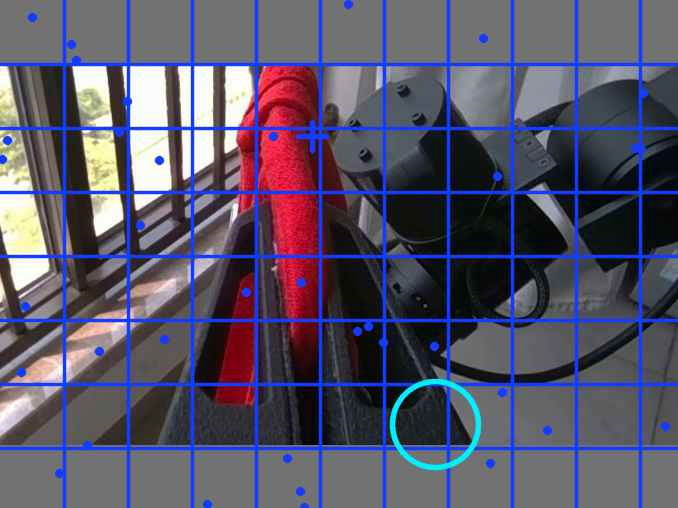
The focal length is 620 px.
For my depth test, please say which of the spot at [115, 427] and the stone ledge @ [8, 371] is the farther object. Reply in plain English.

The spot at [115, 427] sits farther back.

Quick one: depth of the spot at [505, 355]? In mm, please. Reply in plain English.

I'd say 1533 mm.

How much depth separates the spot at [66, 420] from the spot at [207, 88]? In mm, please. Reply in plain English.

198 mm farther.

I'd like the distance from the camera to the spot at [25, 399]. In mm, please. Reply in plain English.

It's 898 mm away.

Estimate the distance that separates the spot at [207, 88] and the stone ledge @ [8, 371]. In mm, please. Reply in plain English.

Estimated: 632 mm.

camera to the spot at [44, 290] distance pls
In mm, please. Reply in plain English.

997 mm, roughly.

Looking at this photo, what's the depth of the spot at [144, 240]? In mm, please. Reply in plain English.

I'd estimate 1134 mm.

